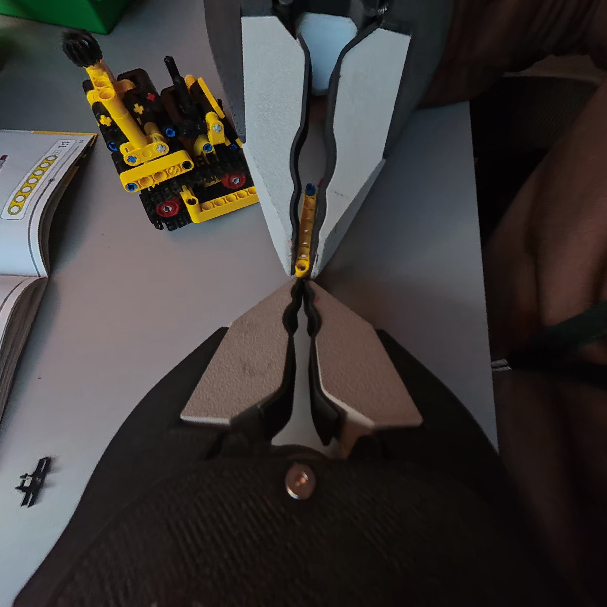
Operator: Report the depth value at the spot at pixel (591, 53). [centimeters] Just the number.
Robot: 20.0
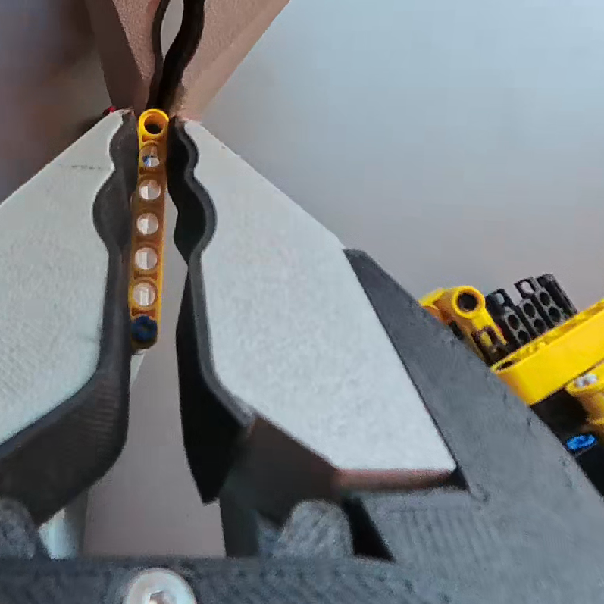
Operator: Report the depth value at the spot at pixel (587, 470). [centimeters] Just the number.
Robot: 14.0
